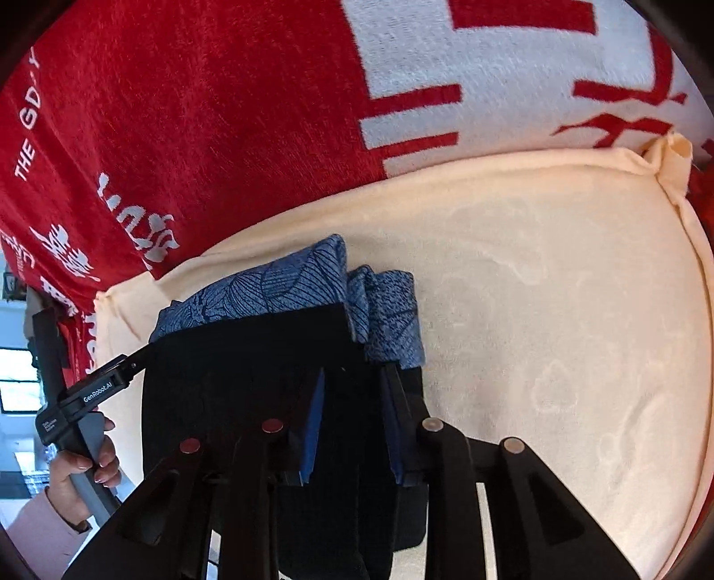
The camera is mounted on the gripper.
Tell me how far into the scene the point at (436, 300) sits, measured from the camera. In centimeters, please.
approximately 15.4 centimeters
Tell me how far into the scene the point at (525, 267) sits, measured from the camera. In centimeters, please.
approximately 13.4 centimeters
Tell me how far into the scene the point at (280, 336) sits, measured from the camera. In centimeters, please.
approximately 12.9 centimeters
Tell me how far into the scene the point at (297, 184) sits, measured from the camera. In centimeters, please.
approximately 16.9 centimeters
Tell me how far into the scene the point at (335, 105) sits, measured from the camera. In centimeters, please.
approximately 10.9 centimeters
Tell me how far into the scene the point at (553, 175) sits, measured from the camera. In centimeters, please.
approximately 12.5 centimeters
